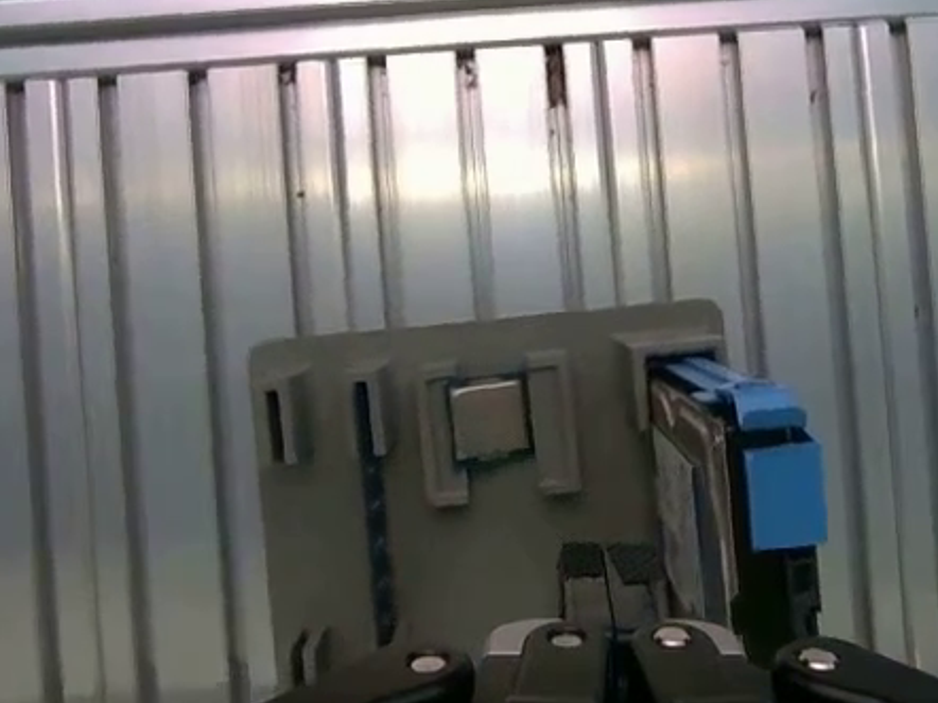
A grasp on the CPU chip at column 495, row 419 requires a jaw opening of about 0.03 metres.
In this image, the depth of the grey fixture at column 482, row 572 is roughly 0.36 metres.
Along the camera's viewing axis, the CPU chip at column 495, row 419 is 0.36 metres out.
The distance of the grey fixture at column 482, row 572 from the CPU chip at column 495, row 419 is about 0.07 metres.
